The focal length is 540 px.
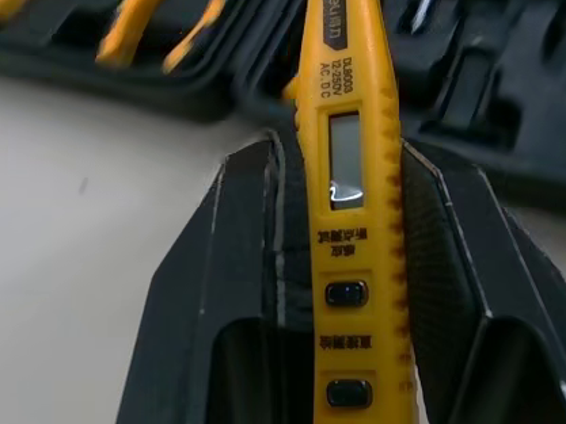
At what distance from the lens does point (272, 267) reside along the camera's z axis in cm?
6.3

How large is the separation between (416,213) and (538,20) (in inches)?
6.18

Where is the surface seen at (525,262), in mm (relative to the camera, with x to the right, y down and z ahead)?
(28, 6, 60)

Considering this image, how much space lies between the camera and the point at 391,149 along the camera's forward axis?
80 mm

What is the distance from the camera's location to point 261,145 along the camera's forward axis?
0.262 feet

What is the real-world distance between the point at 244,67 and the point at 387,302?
0.465 feet

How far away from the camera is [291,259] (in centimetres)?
6.6

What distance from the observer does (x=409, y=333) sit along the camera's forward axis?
7.4 cm

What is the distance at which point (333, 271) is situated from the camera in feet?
0.247

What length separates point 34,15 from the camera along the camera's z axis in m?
0.246

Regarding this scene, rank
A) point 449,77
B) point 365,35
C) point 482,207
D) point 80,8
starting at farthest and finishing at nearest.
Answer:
point 80,8 > point 449,77 > point 365,35 > point 482,207

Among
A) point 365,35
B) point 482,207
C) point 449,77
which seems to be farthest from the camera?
point 449,77

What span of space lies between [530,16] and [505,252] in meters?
0.166

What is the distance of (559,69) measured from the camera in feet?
0.585

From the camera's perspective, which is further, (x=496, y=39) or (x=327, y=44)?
(x=496, y=39)

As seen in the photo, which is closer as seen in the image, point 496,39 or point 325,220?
point 325,220

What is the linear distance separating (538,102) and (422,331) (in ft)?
0.443

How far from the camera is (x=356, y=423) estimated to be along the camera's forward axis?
7.4cm

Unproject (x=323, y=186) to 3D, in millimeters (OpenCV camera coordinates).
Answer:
(6, -4, 79)

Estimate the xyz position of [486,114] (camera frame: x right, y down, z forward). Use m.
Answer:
(0.072, -0.034, 0.184)

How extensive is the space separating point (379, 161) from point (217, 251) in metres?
0.030

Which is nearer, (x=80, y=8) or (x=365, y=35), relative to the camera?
(x=365, y=35)

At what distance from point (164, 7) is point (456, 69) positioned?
12.5 cm
